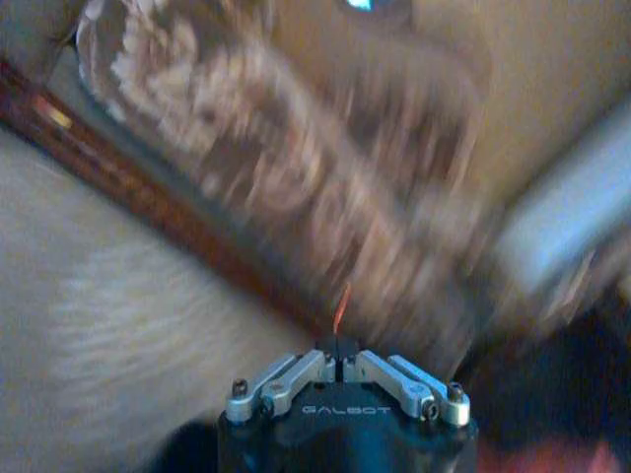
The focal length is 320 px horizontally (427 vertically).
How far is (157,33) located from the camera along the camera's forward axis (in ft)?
1.808

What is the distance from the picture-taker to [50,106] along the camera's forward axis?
0.634 metres

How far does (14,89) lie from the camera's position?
608 mm

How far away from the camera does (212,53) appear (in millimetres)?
596

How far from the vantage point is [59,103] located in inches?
25.10

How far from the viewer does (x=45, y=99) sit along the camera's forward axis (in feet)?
2.058
